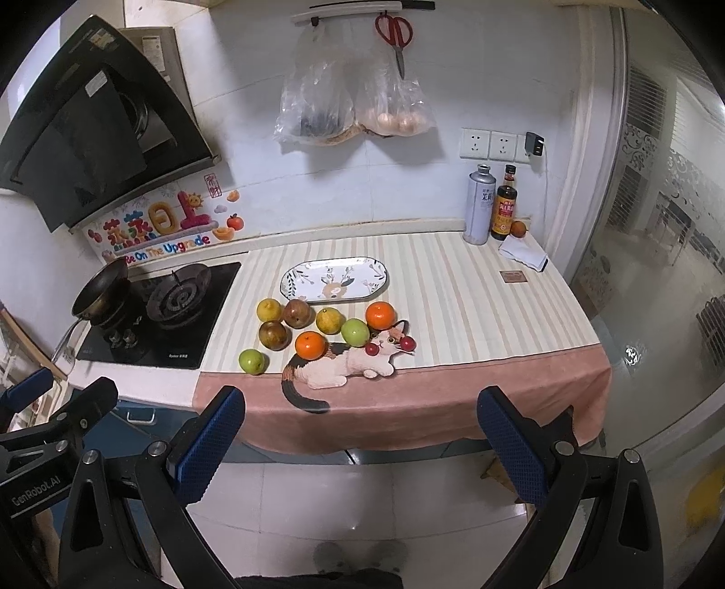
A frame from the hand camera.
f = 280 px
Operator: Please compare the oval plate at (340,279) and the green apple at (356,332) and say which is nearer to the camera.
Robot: It looks like the green apple is nearer.
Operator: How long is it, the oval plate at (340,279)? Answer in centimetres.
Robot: My estimate is 28.6 centimetres.
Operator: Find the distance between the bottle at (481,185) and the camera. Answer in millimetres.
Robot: I'd say 661 millimetres.
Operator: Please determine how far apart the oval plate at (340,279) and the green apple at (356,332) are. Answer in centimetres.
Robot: It comes to 21.4 centimetres.
